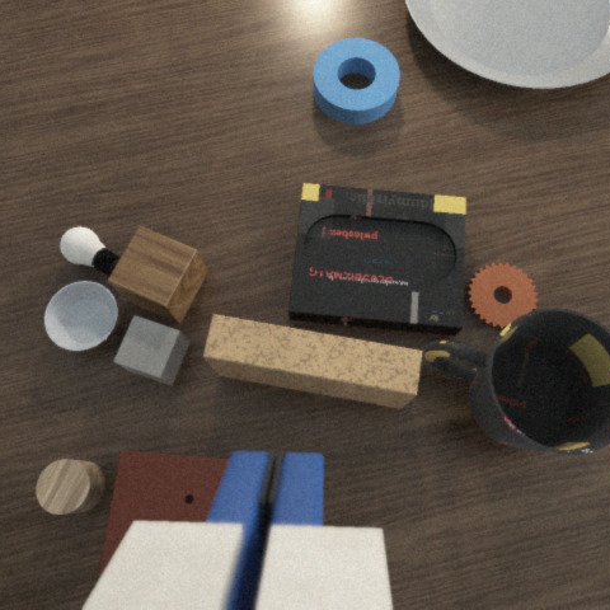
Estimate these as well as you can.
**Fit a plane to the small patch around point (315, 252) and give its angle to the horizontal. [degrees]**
0°

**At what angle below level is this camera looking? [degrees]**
73°

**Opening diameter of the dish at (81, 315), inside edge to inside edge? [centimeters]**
5.0 centimeters

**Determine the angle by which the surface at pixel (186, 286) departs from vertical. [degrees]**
0°

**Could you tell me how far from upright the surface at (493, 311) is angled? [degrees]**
90°

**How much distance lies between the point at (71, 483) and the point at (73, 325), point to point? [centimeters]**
11.7 centimeters

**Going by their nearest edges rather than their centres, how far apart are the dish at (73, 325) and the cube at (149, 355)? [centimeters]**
1.7 centimeters

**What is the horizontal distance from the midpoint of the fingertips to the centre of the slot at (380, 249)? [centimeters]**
17.9 centimeters

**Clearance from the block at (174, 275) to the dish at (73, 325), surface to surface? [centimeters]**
0.5 centimeters

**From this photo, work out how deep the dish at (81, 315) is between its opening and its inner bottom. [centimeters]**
1.4 centimeters

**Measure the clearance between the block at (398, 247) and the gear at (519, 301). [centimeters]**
0.7 centimeters

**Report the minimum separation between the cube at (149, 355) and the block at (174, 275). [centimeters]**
1.0 centimeters

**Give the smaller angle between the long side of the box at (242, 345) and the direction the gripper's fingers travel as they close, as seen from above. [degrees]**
9°

